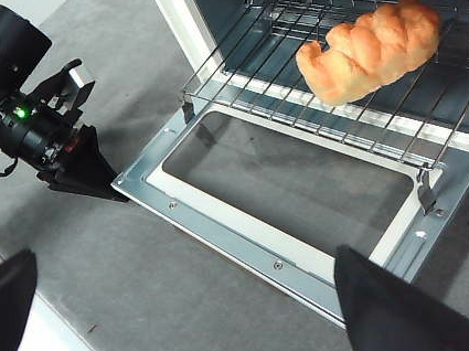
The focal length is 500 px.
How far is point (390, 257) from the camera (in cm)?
37.3
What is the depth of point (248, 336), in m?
0.40
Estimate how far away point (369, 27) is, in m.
0.38
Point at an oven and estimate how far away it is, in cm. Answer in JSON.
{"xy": [276, 176], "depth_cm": 48.8}
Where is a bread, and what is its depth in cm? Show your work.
Pixel: (388, 41)
Opposite edges: (357, 18), (389, 83)
Apparent size = √((389 − 357)² + (83 − 18)²) = 72 px
Actual size ≈ 5.6 cm
Distance = focal length × actual size / apparent size = 500 × 5.6 / 72 = 38.9 cm
